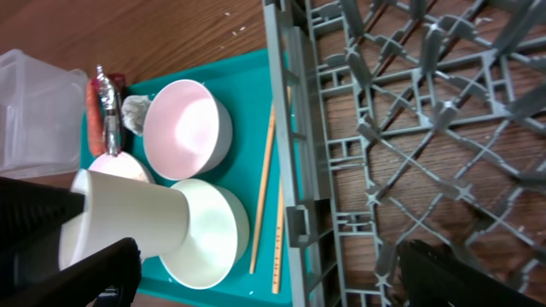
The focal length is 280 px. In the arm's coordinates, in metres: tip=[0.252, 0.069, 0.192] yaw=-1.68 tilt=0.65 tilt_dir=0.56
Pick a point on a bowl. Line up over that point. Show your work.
Bowl: pixel (188, 129)
Where the gripper would land: (357, 200)
Offset right in the picture ≈ -0.217 m
Offset up in the picture ≈ 0.084 m
Picture right, in the arm's axes = (cos(yaw), sin(yaw)) = (cos(-1.68), sin(-1.68)) = (-0.109, -0.994)
Picture up, in the arm's axes = (-sin(yaw), cos(yaw)) = (0.994, -0.109)
Move = offset right · picture right + offset up · picture up = -0.217 · (-0.109, -0.994) + 0.084 · (0.994, -0.109) = (0.107, 0.207) m
Target = tip + move = (0.252, 0.069) + (0.107, 0.207) = (0.359, 0.276) m
Distance to move = √(0.107² + 0.207²) = 0.233 m
Lined up before the move (within 0.02 m)? 0.233 ≥ 0.02, so no
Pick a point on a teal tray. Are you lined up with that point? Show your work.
Teal tray: pixel (234, 77)
Where the gripper would land: (357, 200)
Offset right in the picture ≈ -0.150 m
Offset up in the picture ≈ 0.148 m
Picture right, in the arm's axes = (cos(yaw), sin(yaw)) = (cos(-1.68), sin(-1.68)) = (-0.109, -0.994)
Picture up, in the arm's axes = (-sin(yaw), cos(yaw)) = (0.994, -0.109)
Move = offset right · picture right + offset up · picture up = -0.150 · (-0.109, -0.994) + 0.148 · (0.994, -0.109) = (0.163, 0.133) m
Target = tip + move = (0.252, 0.069) + (0.163, 0.133) = (0.415, 0.202) m
Distance to move = √(0.163² + 0.133²) = 0.210 m
Lined up (within 0.02 m)? 0.210 ≥ 0.02, so no
